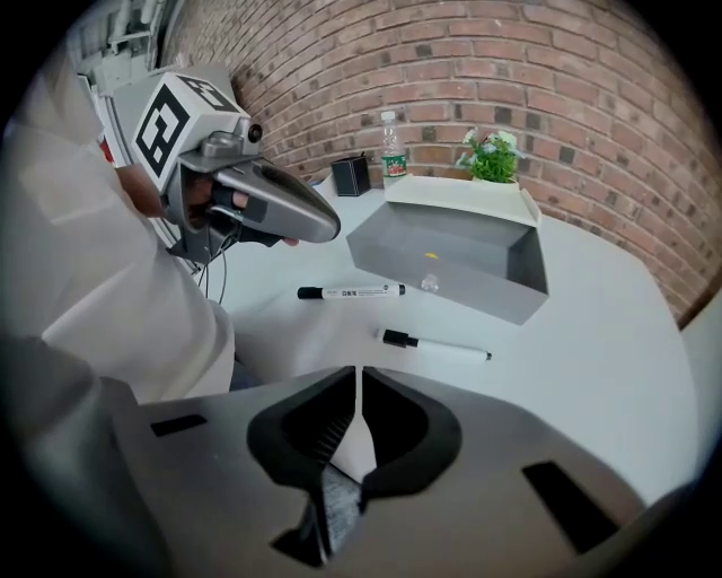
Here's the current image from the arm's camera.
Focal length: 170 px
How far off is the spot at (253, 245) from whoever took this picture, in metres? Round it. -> Roughly 0.41 m.
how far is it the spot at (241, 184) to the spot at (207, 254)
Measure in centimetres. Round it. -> I get 9 cm.
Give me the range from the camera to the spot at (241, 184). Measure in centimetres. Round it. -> I'd estimate 9 cm.
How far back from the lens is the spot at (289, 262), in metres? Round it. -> It's roughly 0.31 m from the lens.
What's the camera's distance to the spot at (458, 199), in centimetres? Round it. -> Close to 23 cm.
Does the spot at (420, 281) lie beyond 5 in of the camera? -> Yes.
